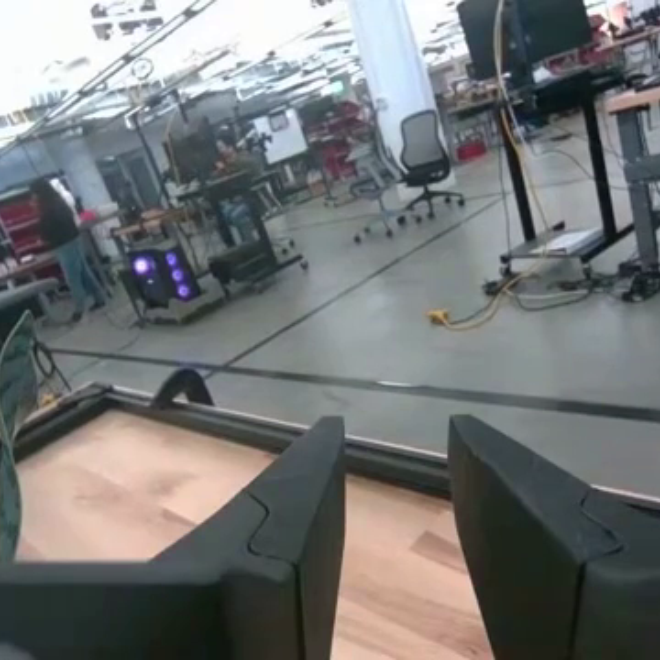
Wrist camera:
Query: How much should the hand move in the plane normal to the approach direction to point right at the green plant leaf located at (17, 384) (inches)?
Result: To center the green plant leaf located at (17, 384) on the tool axis, the gripper moves 4.4 inches left and 1.0 inches down.
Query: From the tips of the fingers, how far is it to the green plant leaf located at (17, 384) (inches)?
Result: The fingertips are 5.4 inches from the green plant leaf located at (17, 384).
